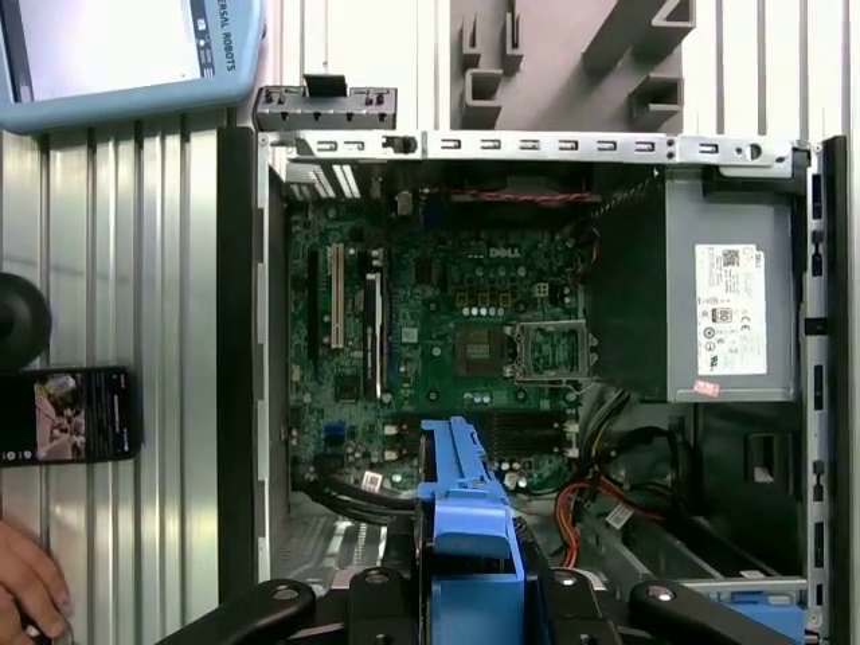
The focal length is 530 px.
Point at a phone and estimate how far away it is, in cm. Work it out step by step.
Location: (67, 415)
Opposite edges: (66, 368), (71, 462)
Span in the image = √((71 − 66)² + (462 − 368)²) = 94 px
Physical span ≈ 7.9 cm
Depth = focal length × physical span ÷ span in the image = 530 × 7.9 ÷ 94 = 44.5 cm
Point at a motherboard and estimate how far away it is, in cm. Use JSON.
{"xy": [425, 316], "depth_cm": 44.9}
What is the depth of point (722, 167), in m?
0.303
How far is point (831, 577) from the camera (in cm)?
30.7
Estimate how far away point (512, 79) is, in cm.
46.1
